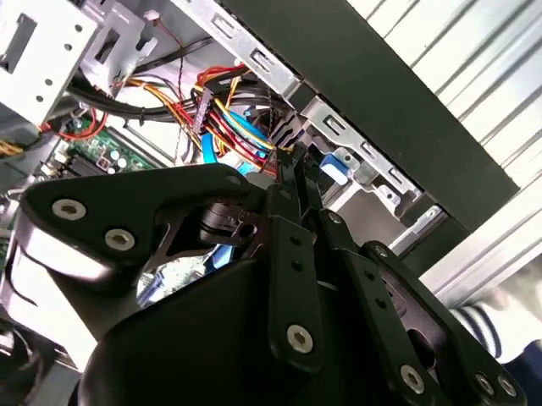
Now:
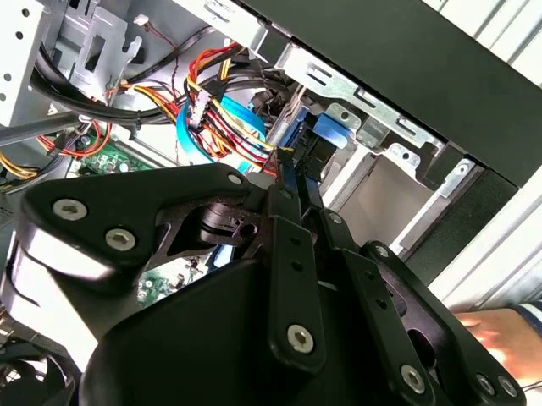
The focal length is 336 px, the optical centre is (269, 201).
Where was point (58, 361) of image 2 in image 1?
[24, 336]
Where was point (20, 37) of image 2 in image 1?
[69, 49]
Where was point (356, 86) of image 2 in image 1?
[363, 140]
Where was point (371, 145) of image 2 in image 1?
[362, 181]
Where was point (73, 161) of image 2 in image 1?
[61, 142]
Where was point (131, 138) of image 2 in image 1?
[125, 126]
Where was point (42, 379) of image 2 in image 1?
[9, 354]
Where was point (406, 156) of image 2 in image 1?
[389, 196]
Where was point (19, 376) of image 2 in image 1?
out of view
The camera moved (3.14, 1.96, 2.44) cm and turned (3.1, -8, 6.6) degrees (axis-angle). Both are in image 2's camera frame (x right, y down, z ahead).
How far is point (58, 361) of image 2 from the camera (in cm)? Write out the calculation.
In image 1: (24, 336)
Lens distortion: small
Without the rotation = (24, 336) rotated by (-3.1, 8, -6.6) degrees = (101, 369)
Disparity in x = 101 - 58 = 43 px
Pixels from centre = 101 - 269 = -168 px
Depth = (focal length × move right - pixels from centre × move ahead) / disparity = (336 × 3.14 - (-168) × 2.44) / 43 = (1055.04 - (-409.92)) / 43 = 1464.96 / 43 = 34.1 cm
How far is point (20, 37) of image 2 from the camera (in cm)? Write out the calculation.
In image 1: (69, 49)
Lens distortion: small
Without the rotation = (69, 49) rotated by (-3.1, 8, -6.6) degrees = (118, 99)
Disparity in x = 118 - 20 = 98 px
Pixels from centre = 118 - 269 = -151 px
Depth = (focal length × move right - pixels from centre × move ahead) / disparity = (336 × 3.14 - (-151) × 2.44) / 98 = (1055.04 - (-368.44)) / 98 = 1423.48 / 98 = 14.5 cm
